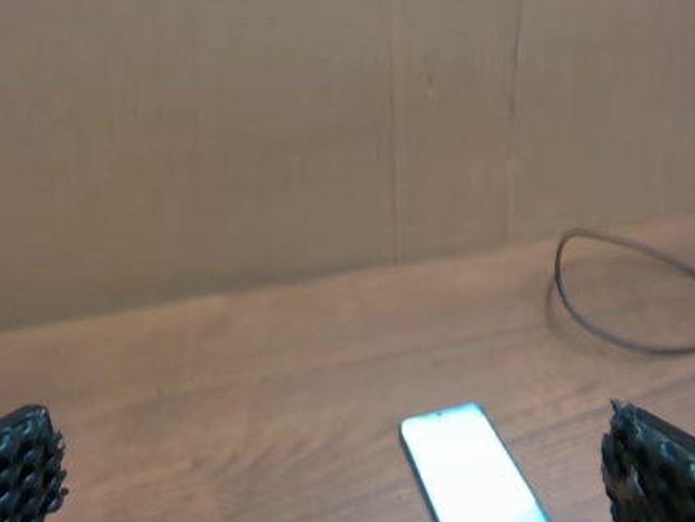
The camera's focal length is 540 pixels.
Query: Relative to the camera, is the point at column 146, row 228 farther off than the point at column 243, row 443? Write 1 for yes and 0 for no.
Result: 1
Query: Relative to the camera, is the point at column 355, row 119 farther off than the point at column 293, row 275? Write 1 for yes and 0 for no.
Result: 0
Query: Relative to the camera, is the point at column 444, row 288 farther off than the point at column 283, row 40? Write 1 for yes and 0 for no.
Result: 1
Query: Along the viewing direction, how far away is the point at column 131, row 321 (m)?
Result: 0.643
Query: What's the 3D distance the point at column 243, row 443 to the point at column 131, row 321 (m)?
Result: 0.255
